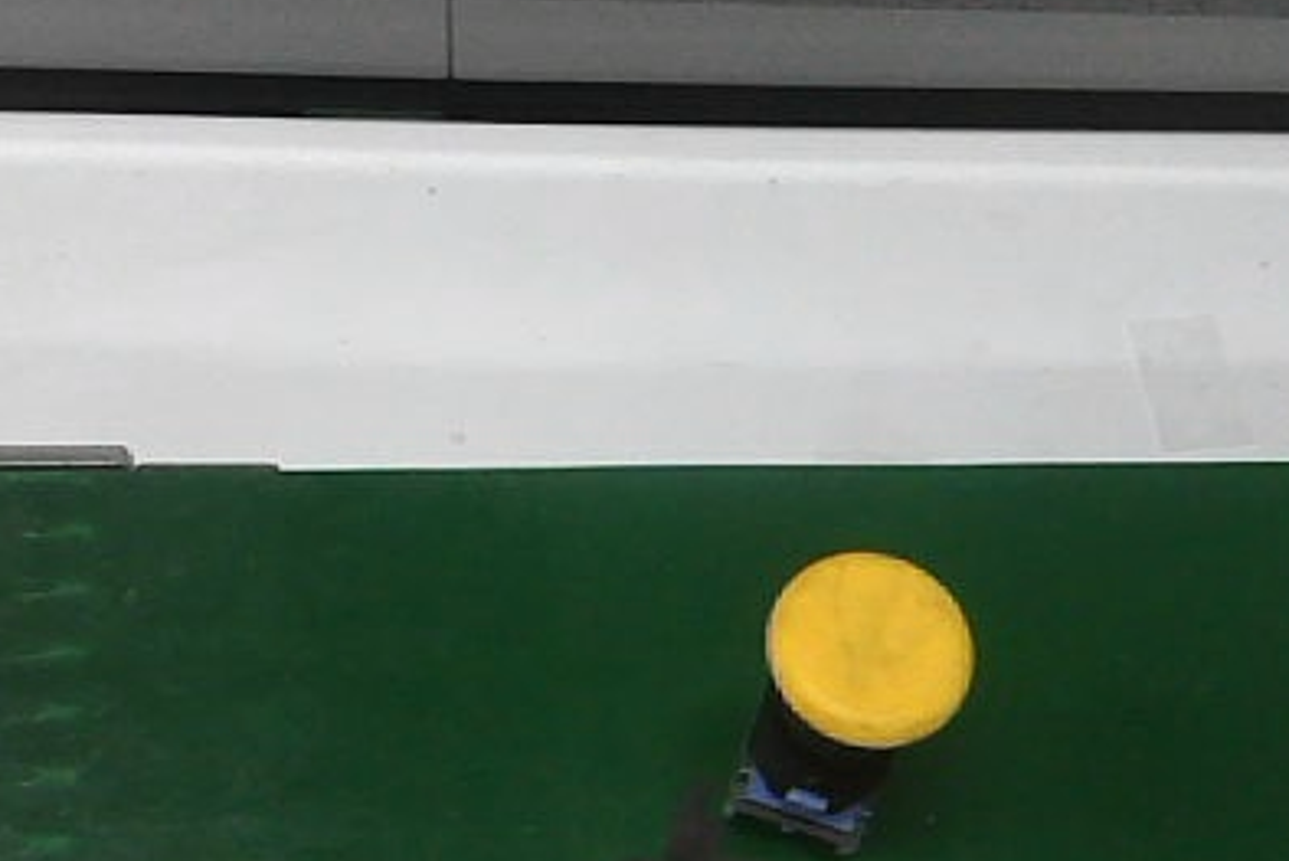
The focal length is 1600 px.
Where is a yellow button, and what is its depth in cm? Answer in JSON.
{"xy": [865, 633], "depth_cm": 30.2}
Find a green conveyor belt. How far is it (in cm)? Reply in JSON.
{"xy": [168, 793], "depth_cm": 34.4}
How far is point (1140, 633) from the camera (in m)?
0.38
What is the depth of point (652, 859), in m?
0.32
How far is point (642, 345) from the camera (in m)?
0.48
